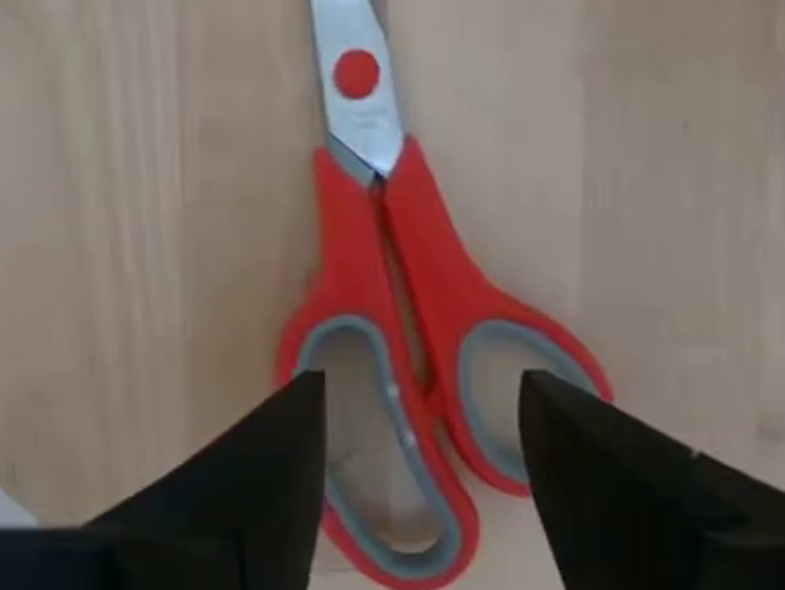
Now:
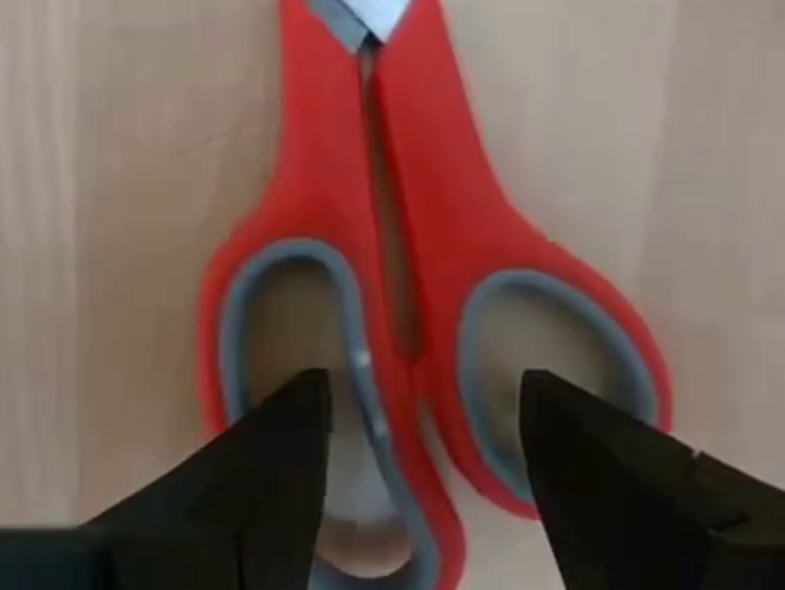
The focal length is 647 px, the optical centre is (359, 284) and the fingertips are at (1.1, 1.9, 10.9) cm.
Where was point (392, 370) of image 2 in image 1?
[413, 398]
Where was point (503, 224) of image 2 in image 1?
[480, 291]
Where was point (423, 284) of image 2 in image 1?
[430, 338]
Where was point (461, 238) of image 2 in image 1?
[452, 303]
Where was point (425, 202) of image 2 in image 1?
[424, 285]
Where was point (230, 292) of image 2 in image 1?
[297, 355]
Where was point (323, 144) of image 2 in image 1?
[351, 249]
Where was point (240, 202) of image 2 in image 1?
[297, 295]
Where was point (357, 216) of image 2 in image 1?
[380, 294]
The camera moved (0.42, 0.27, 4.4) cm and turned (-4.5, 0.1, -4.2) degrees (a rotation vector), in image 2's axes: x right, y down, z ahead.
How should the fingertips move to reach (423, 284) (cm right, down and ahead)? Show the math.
Match in image 1: (430, 338)
Lens distortion: small
Without the rotation = (430, 338) rotated by (4.5, -0.1, 4.2) degrees = (426, 292)
Shift in y = 292 - 284 = 8 px, too small to triangulate
Depth by eye ≈ 9.8 cm
Right of the camera = (x - centre x) × depth / focal length = (423 - 359) × 9.8 / 647 = 1.0 cm
Down from the camera = (y - centre y) × depth / focal length = (284 - 284) × 9.8 / 647 = 0.0 cm
From the fingertips = (right, down, depth) - fingertips = (1.0, 0.0, 9.8) - (1.1, 1.9, 10.9) = (-0.1, -1.9, -1.1) cm
Between the fingers? no
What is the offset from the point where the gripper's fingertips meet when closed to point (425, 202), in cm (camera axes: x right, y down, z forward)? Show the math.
Match in image 1: (424, 285)
Lens distortion: small
Without the rotation = (424, 285) rotated by (4.5, -0.1, 4.2) degrees = (425, 239)
Shift in y = 239 - 202 = 37 px
Pixels from centre = 239 - 284 = -45 px
Depth = (focal length × move down - pixels from centre × move ahead) / shift = (647 × 0.27 - (-45) × 4.4) / 37 = (174.69 - (-198)) / 37 = 372.69 / 37 = 10.1 cm
Right of the camera = (x - centre x) × depth / focal length = (425 - 359) × 10.1 / 647 = 1.0 cm
Down from the camera = (y - centre y) × depth / focal length = (202 - 284) × 10.1 / 647 = -1.3 cm
From the fingertips = (right, down, depth) - fingertips = (1.0, -1.3, 10.1) - (1.1, 1.9, 10.9) = (-0.1, -3.2, -0.8) cm
Between the fingers? no
